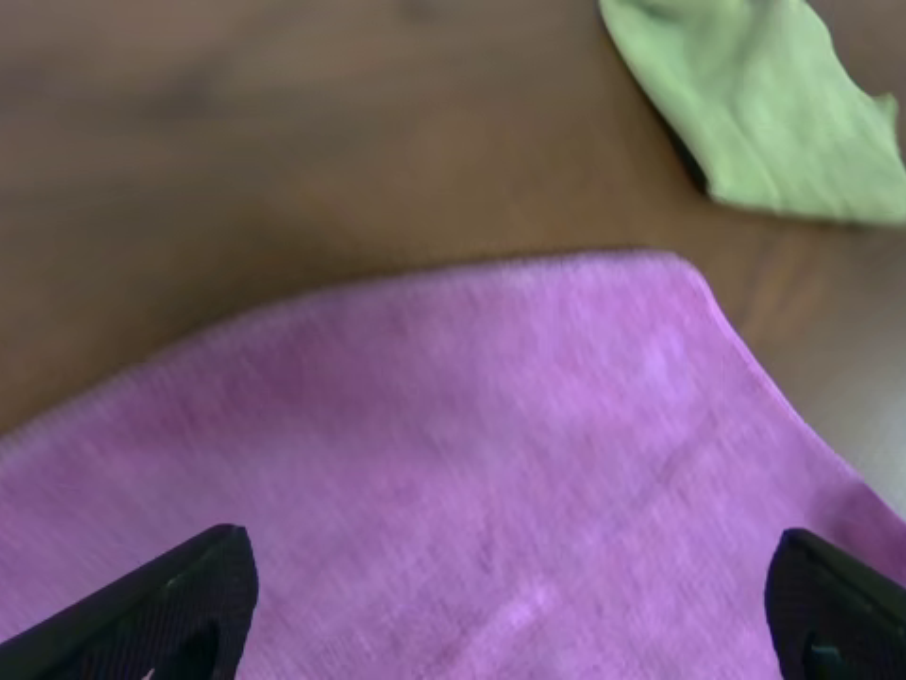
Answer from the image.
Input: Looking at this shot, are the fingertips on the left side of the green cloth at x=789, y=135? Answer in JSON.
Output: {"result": true}
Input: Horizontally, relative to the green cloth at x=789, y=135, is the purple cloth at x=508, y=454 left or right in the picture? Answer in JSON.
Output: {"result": "left"}
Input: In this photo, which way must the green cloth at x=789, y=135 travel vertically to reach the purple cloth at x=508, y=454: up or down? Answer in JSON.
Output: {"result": "down"}
